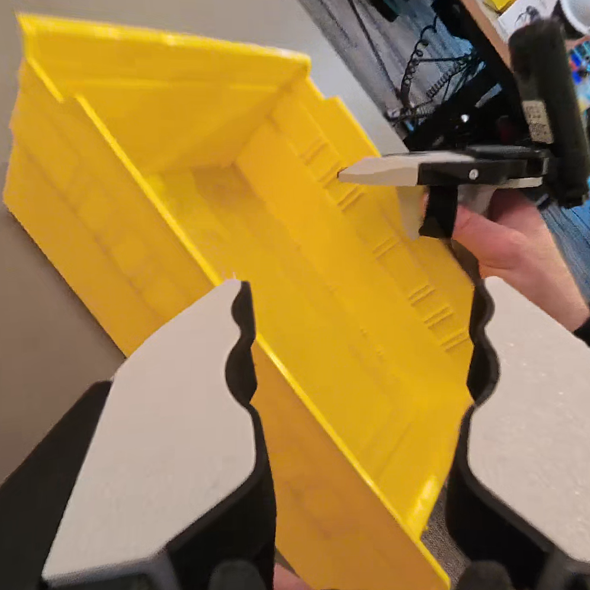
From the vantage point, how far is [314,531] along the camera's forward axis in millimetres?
225

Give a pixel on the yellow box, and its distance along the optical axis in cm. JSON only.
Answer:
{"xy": [176, 94], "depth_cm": 29.6}

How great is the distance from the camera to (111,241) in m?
0.23

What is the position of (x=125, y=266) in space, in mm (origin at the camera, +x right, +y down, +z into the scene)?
(-73, -12, 231)

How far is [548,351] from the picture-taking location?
0.293 feet

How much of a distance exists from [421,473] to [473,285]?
143mm

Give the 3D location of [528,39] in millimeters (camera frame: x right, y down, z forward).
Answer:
(157, -169, 303)

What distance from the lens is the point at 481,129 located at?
2.03 meters

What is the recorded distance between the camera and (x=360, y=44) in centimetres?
309.2

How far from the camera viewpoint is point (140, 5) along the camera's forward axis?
0.45 m

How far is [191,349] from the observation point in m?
0.10

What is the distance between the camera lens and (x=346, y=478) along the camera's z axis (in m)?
0.19
